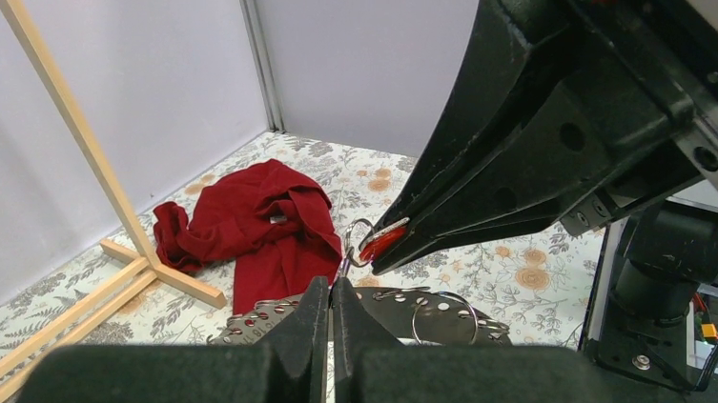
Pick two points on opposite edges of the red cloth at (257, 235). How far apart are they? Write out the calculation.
Physical size ≈ 23.8 cm
Endpoints: (171, 266), (328, 210)
Size in the image = √((328 - 171)² + (266 - 210)²) = 167 px
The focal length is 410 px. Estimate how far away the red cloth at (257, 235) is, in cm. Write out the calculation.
Depth = focal length · physical size / size in the image = 410 · 23.8 / 167 = 58.4 cm
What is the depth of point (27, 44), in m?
0.39
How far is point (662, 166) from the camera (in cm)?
11.4
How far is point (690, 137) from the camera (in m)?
0.09
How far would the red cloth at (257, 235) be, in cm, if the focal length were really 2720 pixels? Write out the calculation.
Depth = focal length · physical size / size in the image = 2720 · 23.8 / 167 = 387.6 cm
